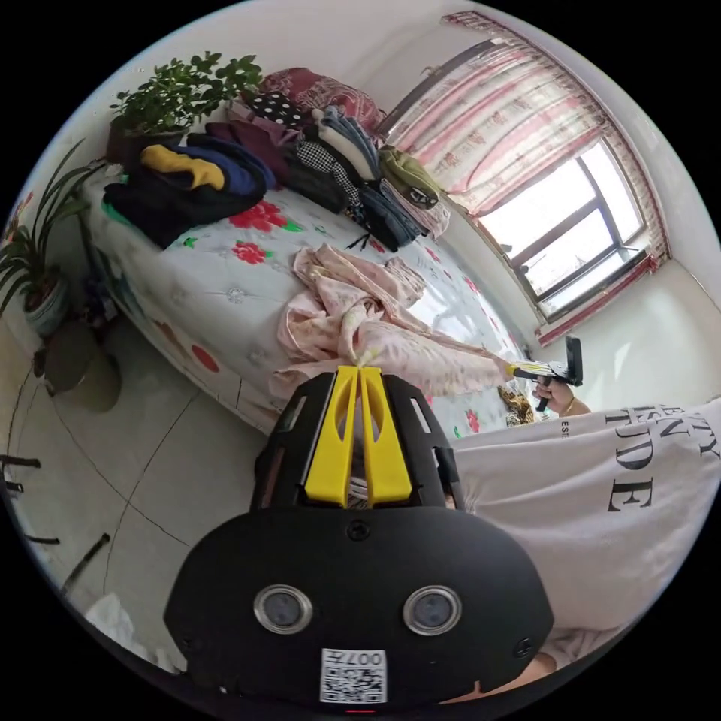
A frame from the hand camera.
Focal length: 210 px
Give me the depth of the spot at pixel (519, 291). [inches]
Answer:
Estimated at 67.9 in.
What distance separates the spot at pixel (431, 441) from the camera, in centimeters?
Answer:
I'd say 7.6 cm.
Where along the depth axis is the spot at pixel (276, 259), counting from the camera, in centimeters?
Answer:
I'd say 41.1 cm.
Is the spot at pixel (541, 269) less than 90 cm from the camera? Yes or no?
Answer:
No
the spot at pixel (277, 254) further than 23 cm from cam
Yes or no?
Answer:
Yes
